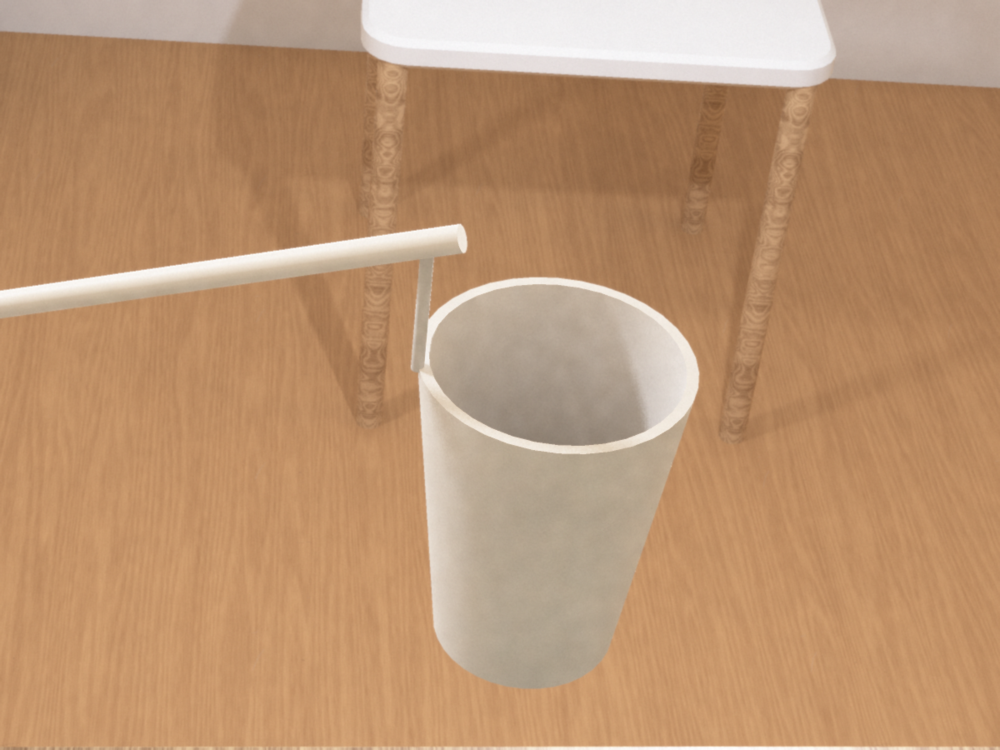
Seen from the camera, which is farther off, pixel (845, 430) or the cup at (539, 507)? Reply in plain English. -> My answer is pixel (845, 430).
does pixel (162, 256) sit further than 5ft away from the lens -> yes
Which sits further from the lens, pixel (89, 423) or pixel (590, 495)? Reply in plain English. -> I'd go with pixel (89, 423).
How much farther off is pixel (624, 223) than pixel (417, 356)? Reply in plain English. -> 6.8ft behind.
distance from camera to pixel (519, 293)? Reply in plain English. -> 1.9ft, roughly.
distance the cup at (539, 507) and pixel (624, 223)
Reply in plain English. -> I get 6.8ft.
